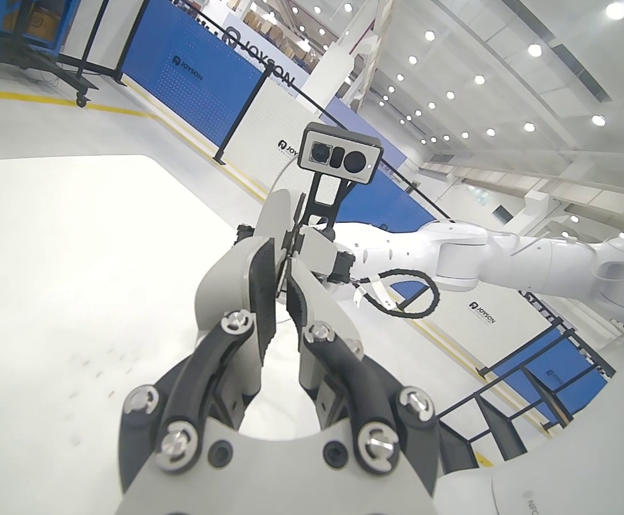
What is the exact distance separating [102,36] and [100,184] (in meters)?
3.486

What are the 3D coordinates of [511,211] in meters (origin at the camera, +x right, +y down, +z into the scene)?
(4.121, -0.957, 5.958)

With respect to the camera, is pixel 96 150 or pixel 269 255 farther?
pixel 96 150

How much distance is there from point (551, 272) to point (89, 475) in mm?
576

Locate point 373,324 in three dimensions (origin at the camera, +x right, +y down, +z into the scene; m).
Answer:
(0.600, 0.656, 2.735)

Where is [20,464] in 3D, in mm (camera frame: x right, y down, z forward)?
(-226, 162, 167)

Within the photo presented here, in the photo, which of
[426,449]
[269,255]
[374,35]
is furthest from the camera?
[374,35]

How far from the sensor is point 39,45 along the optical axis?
6.837 ft

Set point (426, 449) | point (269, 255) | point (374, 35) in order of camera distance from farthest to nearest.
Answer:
point (374, 35) → point (269, 255) → point (426, 449)

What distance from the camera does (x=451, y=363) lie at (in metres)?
3.389

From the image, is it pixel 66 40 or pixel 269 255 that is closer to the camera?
pixel 269 255

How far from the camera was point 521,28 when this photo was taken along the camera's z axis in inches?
132.39

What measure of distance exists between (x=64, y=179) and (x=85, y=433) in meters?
0.404

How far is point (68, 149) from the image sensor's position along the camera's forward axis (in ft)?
5.101

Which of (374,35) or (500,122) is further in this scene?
(500,122)

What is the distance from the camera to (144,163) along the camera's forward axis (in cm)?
62.0

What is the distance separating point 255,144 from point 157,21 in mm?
1637

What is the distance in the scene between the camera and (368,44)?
481.7cm

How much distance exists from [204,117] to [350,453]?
3628 mm

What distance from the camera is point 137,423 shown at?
0.203 feet

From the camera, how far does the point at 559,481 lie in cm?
29.0

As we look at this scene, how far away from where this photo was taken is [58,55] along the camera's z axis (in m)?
2.269

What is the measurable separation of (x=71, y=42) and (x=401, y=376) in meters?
4.437
